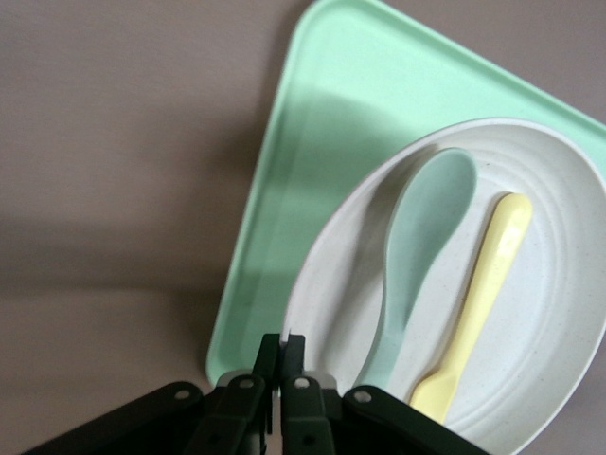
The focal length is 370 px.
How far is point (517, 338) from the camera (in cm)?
23.0
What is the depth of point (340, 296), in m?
0.180
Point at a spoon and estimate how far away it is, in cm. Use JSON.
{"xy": [434, 201], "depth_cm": 16.7}
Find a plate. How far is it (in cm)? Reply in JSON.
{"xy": [535, 350], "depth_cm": 23.0}
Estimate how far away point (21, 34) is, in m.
0.153
